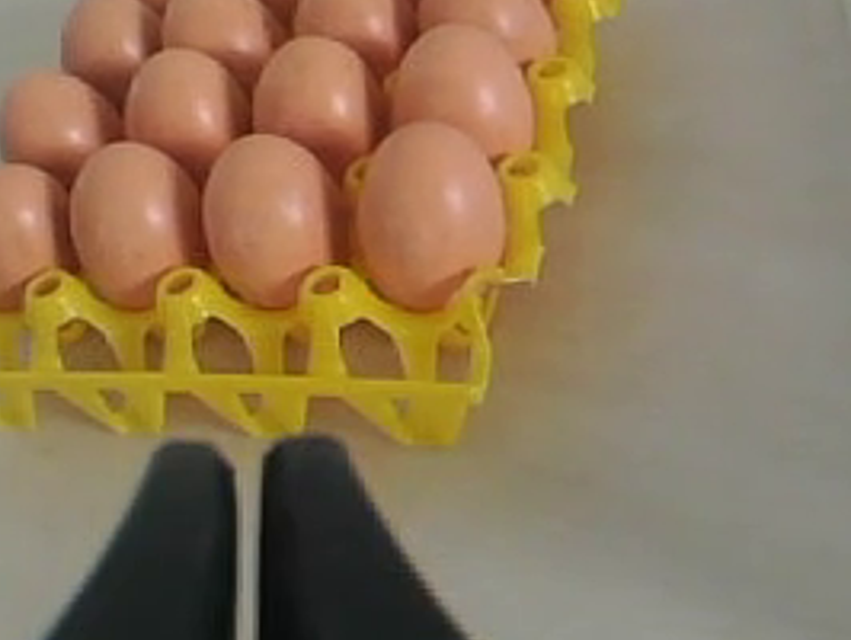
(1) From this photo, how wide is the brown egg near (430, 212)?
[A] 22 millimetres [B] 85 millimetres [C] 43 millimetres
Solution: C
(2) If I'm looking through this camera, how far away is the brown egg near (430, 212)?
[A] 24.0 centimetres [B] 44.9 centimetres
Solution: B
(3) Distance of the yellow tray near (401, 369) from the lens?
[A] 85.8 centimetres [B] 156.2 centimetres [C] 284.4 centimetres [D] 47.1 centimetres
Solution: D
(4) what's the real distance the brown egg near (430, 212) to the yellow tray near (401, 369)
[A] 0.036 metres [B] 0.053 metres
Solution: B
